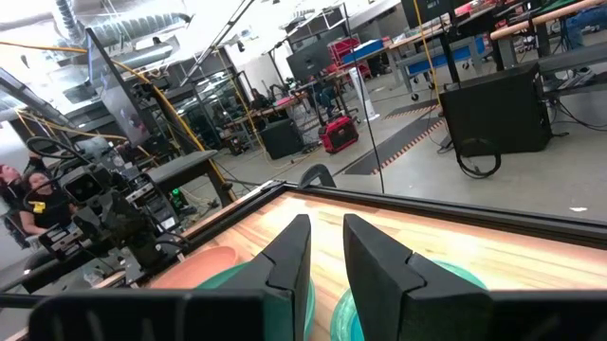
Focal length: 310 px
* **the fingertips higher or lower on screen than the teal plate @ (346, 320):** higher
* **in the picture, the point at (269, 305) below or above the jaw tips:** below
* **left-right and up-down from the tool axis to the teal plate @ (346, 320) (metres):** right by 0.04 / down by 0.21
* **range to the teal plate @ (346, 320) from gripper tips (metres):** 0.26
